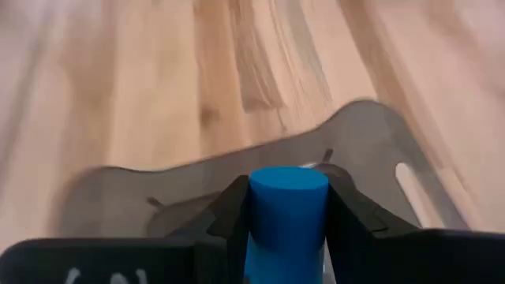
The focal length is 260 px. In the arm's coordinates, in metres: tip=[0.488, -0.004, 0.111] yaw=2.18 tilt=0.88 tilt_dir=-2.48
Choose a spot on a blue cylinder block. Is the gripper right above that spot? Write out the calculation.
Blue cylinder block: at (288, 213)
Spot straight below the gripper: (280, 186)
Gap right in the picture ~ 0.001 m
Gap up in the picture ~ -0.016 m
Picture right, in the arm's axes = (cos(yaw), sin(yaw)) = (cos(2.18), sin(2.18)) = (-0.572, 0.820)
Picture up, in the arm's axes = (-sin(yaw), cos(yaw)) = (-0.820, -0.572)
Move = gap right * picture right + gap up * picture up = 0.001 * (-0.572, 0.820) + (-0.016) * (-0.820, -0.572) = (0.013, 0.010) m
Target = tip + move = (0.488, -0.004) + (0.013, 0.010) = (0.501, 0.006) m
Distance to move = sqrt(0.013**2 + 0.010**2) = 0.016 m
Lined up (within 0.02 m)? 0.016 < 0.02, so yes
